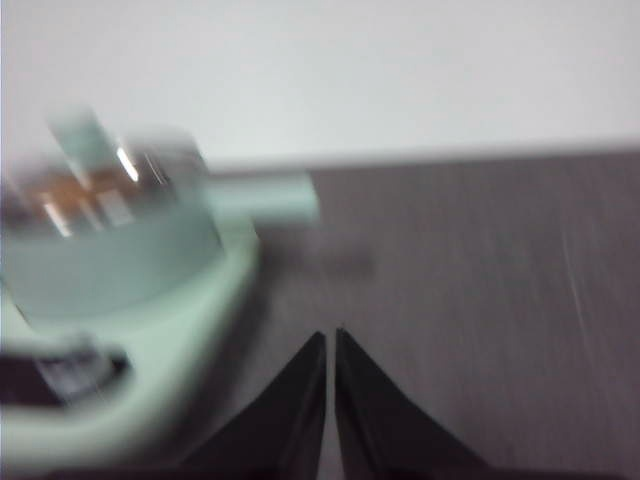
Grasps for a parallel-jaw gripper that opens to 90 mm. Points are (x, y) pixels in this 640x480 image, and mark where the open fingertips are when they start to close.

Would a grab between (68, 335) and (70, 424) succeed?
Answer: No

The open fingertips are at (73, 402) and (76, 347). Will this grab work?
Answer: Yes

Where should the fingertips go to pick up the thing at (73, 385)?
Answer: [[22, 388], [138, 348]]

